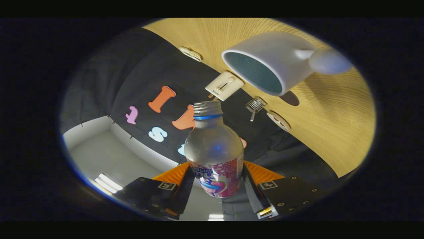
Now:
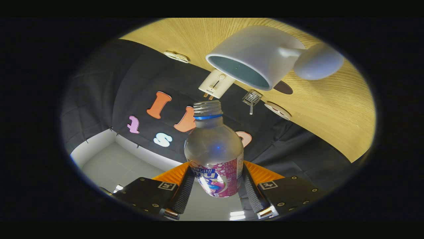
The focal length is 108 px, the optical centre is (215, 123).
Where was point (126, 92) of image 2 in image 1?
[132, 80]
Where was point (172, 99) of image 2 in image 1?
[176, 95]
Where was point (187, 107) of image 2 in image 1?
[189, 105]
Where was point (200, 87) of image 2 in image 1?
[206, 87]
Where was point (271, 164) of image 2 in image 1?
hidden
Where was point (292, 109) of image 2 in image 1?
[293, 121]
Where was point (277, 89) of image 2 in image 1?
[283, 99]
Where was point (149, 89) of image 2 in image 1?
[155, 82]
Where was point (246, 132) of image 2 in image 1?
[243, 138]
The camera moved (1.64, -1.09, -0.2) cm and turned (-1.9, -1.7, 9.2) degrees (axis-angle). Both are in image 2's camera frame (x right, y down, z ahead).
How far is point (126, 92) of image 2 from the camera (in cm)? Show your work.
Match in image 1: (132, 80)
Lens distortion: too large to triangulate
Estimated depth ≈ 69.0 cm
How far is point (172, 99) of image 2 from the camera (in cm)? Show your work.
Match in image 1: (176, 95)
Lens distortion: too large to triangulate
Estimated depth ≈ 80.8 cm
